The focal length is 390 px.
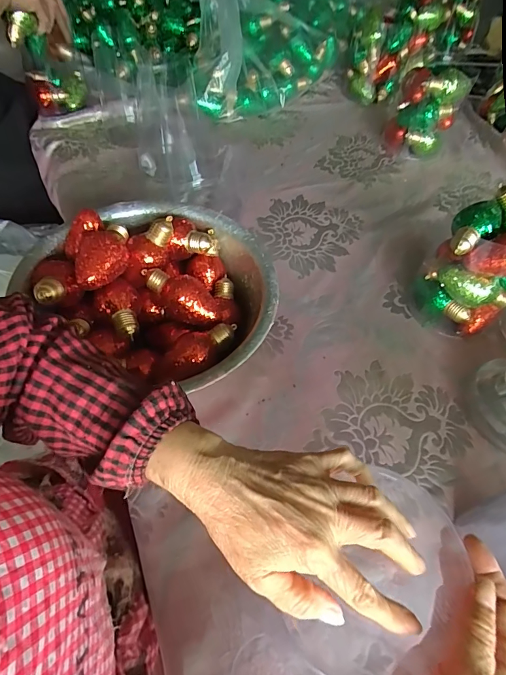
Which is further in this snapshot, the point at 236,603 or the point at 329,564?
the point at 236,603

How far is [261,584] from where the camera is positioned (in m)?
0.217

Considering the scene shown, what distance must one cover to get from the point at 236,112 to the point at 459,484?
32.18 inches

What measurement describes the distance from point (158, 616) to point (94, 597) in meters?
0.129

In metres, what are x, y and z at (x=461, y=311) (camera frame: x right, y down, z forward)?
(0.278, -0.034, 0.513)

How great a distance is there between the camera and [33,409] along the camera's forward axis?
10.25 inches

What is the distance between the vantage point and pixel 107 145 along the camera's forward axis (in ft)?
2.458

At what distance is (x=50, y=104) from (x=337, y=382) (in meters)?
0.797

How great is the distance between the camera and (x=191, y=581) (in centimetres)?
35.3

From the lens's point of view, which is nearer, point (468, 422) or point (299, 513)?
point (299, 513)

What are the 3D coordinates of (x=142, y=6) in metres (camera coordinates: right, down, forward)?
(-0.288, -0.863, 1.008)

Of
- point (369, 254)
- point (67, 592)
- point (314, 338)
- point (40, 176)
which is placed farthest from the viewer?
point (40, 176)

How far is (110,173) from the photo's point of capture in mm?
711

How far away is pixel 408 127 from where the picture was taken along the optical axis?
0.777 m

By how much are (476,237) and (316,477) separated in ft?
1.224

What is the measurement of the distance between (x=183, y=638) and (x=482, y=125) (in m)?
1.134

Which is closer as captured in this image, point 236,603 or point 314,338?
point 236,603

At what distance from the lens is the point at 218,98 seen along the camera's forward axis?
824mm

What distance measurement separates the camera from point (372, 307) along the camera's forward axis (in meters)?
0.563

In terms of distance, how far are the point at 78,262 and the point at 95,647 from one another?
32.5cm

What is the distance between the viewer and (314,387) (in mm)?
483

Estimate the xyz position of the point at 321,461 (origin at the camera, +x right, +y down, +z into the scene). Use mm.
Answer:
(46, 83, 259)

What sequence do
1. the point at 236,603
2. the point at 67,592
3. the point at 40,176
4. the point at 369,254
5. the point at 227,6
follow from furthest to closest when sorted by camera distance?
the point at 227,6 > the point at 40,176 > the point at 369,254 > the point at 236,603 > the point at 67,592
